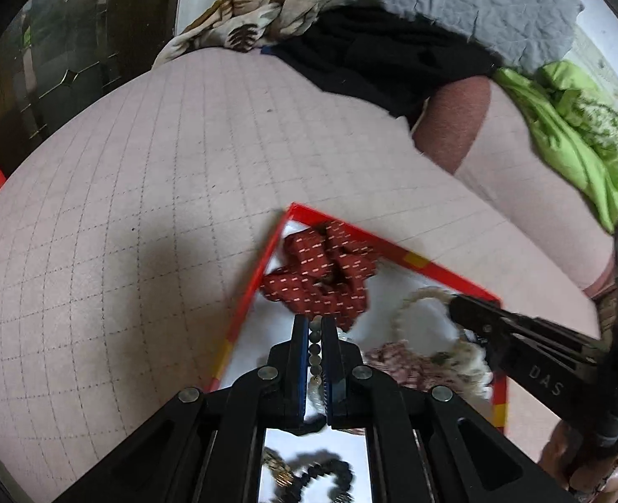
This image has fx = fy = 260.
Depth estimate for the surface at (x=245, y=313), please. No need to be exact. 17cm
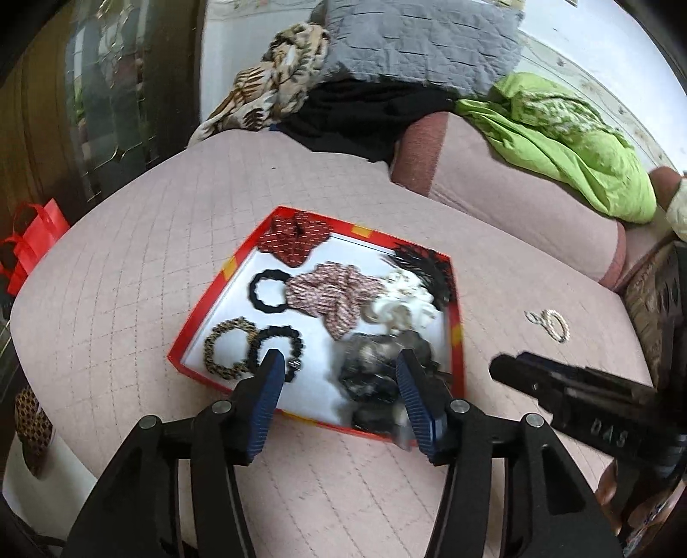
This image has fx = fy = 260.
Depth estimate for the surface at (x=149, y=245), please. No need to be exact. 30cm
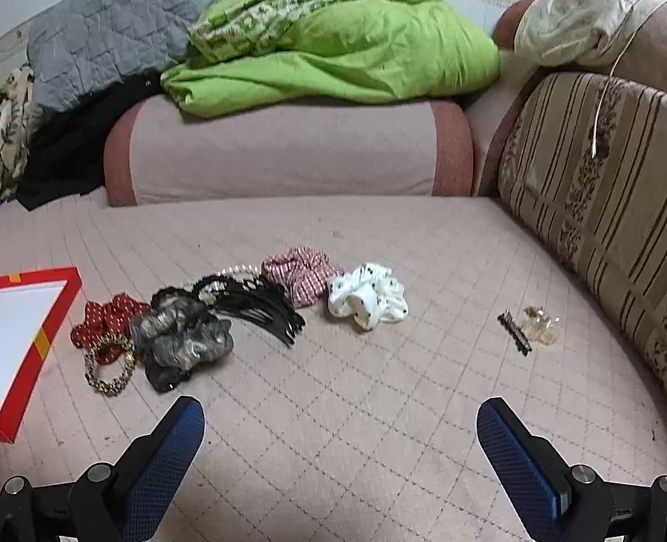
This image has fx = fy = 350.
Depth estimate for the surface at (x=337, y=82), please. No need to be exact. 59cm
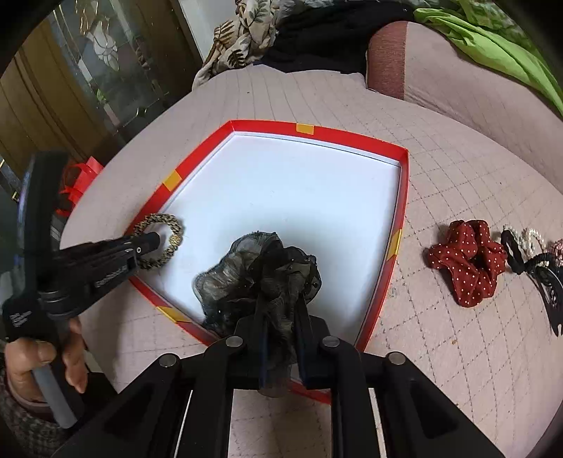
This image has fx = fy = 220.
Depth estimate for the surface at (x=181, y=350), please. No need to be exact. 16cm
